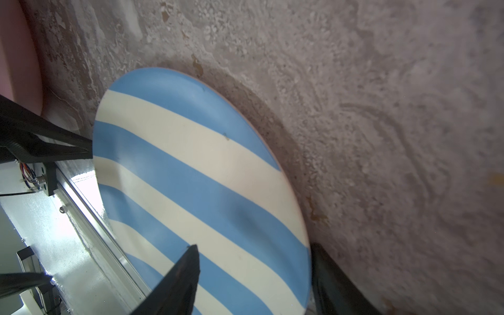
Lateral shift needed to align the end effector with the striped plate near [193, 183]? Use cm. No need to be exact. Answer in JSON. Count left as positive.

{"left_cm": 4}

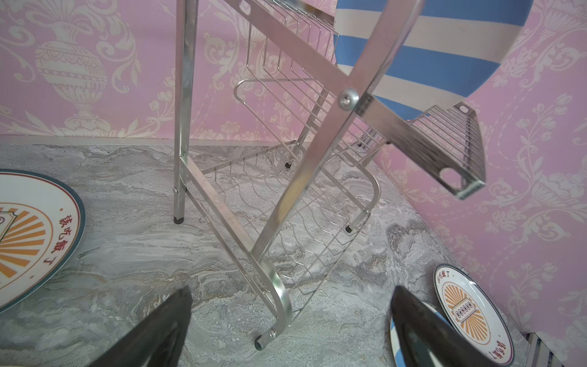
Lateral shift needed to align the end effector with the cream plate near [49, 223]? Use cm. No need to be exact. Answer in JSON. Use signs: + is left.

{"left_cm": 33}

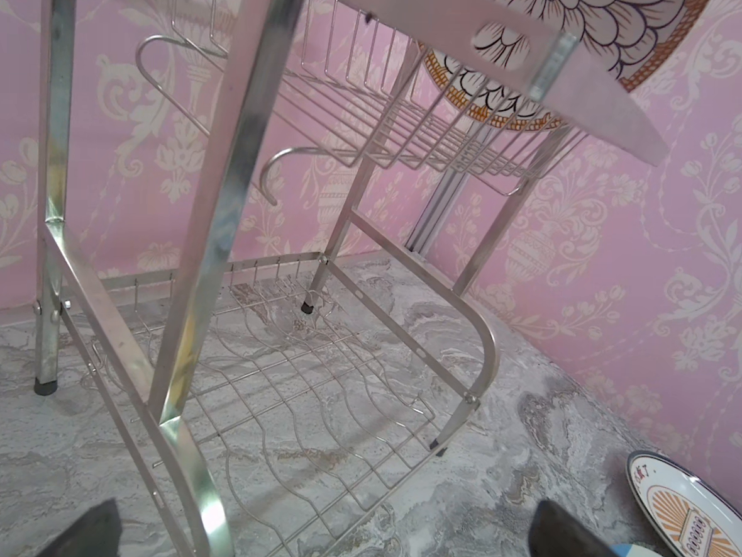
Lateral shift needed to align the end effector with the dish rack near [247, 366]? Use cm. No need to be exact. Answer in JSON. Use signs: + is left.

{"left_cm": 8}

